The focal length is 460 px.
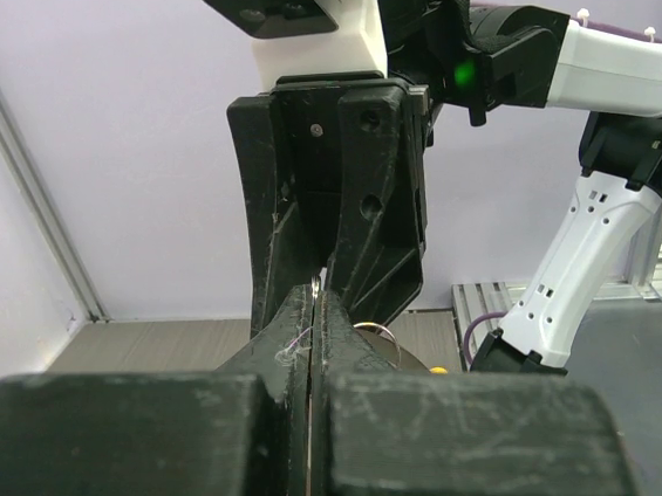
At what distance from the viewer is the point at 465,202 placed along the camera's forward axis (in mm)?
738

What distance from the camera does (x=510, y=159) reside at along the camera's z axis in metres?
0.695

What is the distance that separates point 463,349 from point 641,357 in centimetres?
23.4

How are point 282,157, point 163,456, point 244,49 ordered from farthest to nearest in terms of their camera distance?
point 244,49
point 282,157
point 163,456

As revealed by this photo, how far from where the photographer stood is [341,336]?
101 millimetres

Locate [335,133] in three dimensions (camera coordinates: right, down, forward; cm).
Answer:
(0.2, -4.7, 18.9)

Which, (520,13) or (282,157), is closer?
(282,157)

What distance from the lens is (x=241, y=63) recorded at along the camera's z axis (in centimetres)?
65.9

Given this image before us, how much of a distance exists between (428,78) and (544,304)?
0.302 m

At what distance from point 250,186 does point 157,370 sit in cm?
65.2

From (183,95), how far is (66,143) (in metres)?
0.236

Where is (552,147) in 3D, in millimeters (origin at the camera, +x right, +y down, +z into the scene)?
(325, -147, 680)

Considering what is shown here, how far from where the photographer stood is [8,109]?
73.1 cm

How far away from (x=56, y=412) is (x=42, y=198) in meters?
0.925

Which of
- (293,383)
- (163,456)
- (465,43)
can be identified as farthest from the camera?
(465,43)

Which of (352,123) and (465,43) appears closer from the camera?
(352,123)

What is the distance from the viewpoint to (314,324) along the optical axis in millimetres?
110

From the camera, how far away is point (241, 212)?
788mm

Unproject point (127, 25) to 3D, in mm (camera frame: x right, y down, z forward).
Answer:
(-294, -322, 646)

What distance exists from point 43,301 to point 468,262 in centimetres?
76.6

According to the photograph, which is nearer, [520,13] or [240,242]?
[520,13]

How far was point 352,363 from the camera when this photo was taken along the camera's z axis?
0.086 meters

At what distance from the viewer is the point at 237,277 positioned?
33.97 inches
